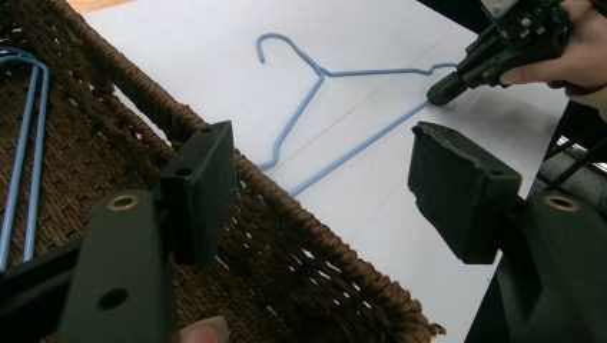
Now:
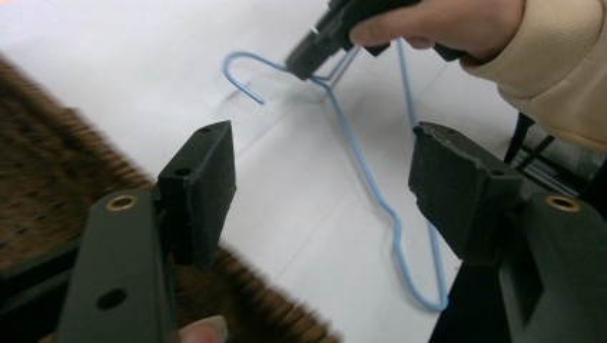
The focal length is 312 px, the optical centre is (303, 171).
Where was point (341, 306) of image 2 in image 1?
hidden
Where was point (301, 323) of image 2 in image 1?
[389, 289]
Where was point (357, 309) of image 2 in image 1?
hidden
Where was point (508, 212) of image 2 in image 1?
on the gripper
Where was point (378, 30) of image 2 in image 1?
moved
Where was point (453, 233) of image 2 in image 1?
on the gripper
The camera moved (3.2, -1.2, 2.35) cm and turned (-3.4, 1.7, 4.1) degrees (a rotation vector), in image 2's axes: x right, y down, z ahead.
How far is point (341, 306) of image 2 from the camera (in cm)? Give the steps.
In image 1: hidden, so can't triangulate
Estimated depth ≈ 21.5 cm
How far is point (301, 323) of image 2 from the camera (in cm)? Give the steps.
In image 1: (389, 289)
Lens distortion: small
Without the rotation = (389, 289) rotated by (3.4, -1.7, -4.1) degrees = (385, 262)
Disparity in x = 385 - 301 = 84 px
Pixels from centre = 385 - 303 = 82 px
Depth = (focal length × move right - pixels from centre × move ahead) / disparity = (312 × 3.2 - 82 × 2.35) / 84 = (998.4 - 192.7) / 84 = 805.7 / 84 = 9.6 cm
